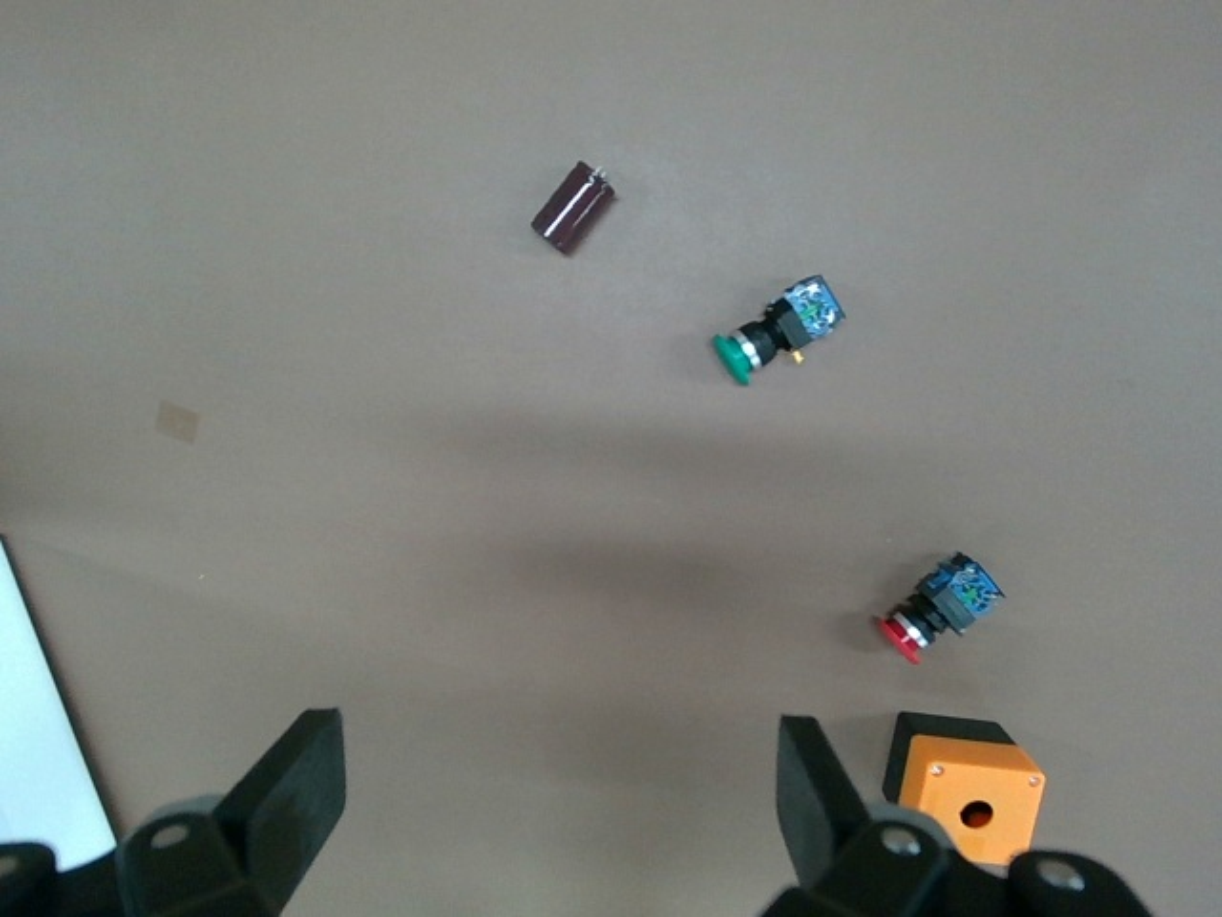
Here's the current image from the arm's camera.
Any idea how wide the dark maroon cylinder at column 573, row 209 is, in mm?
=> 32
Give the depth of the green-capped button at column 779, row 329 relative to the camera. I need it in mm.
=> 467
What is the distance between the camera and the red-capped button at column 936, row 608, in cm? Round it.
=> 50
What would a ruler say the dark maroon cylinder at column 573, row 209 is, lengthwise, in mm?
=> 54
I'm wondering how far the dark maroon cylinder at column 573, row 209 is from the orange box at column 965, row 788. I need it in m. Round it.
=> 0.45
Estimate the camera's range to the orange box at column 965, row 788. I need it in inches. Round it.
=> 19
